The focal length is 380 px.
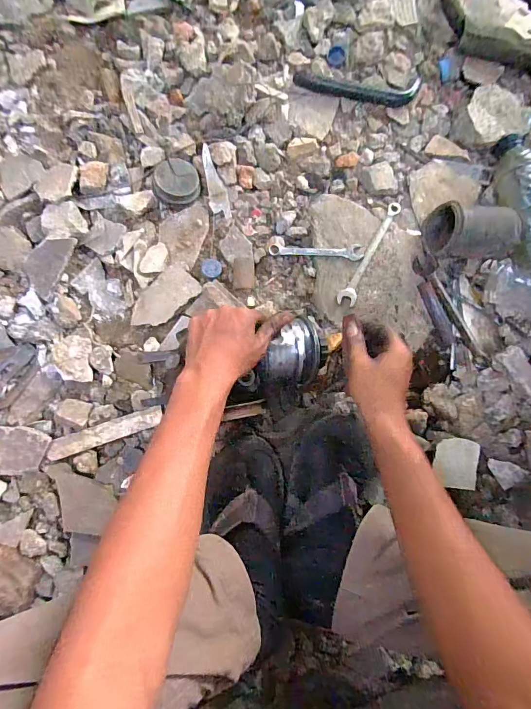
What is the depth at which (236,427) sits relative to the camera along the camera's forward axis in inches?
20.48

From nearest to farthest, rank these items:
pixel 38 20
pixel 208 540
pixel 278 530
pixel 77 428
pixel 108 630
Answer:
pixel 108 630 < pixel 208 540 < pixel 278 530 < pixel 77 428 < pixel 38 20

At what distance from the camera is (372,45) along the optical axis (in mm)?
643

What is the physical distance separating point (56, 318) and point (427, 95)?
69.9cm

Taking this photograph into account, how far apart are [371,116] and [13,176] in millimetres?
572

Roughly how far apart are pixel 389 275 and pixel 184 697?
0.55 meters

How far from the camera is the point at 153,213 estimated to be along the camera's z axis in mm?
596

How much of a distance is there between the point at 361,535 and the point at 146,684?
28.3cm

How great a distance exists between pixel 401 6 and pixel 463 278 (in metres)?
0.47

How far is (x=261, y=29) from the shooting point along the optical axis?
643mm

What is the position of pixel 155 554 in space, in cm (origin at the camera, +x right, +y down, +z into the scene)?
(-7.8, 14.2, 27.3)

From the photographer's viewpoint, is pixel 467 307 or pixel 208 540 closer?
pixel 208 540

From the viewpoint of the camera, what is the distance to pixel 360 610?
409 millimetres

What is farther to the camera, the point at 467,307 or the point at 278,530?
the point at 467,307

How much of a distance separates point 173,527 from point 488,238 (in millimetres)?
549

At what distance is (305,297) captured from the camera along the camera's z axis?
0.60 metres

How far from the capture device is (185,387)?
14.50 inches

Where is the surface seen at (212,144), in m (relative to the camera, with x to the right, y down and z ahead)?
(-0.082, -0.327, 0.599)

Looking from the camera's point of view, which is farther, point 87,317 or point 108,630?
point 87,317

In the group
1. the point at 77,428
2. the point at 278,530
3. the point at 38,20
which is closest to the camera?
the point at 278,530

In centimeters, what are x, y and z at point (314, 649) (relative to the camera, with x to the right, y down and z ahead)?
(5.1, 30.4, 39.8)

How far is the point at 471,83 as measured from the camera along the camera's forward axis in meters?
0.64

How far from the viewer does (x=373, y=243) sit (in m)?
0.59
